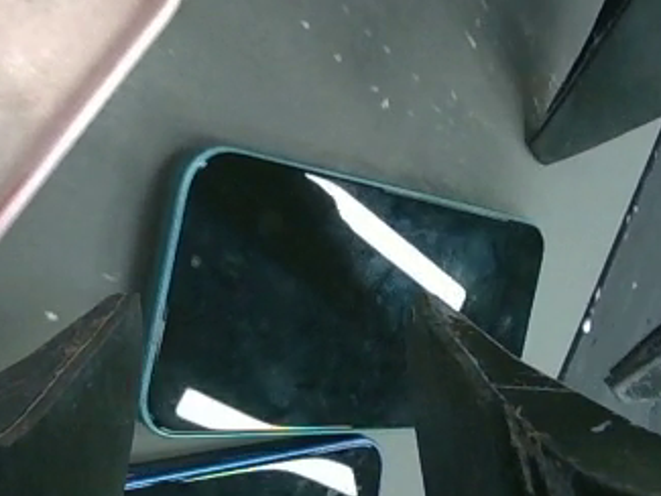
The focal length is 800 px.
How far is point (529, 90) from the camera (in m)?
0.268
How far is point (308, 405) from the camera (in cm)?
21.4
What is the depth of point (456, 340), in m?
0.116
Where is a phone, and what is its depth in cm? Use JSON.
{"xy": [293, 267], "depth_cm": 20.5}
